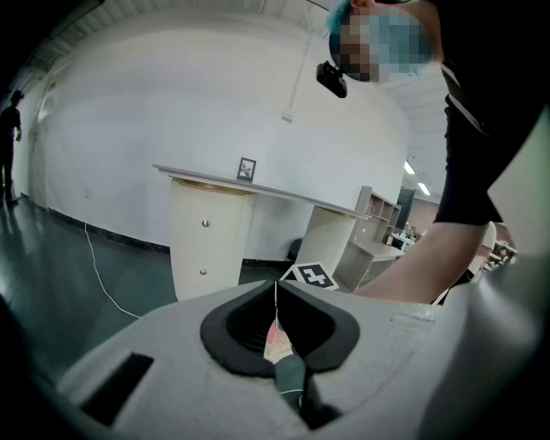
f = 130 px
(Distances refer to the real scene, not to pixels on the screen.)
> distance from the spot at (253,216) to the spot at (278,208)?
223 mm.
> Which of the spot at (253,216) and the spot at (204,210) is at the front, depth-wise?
The spot at (204,210).
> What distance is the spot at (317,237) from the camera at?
762 mm.
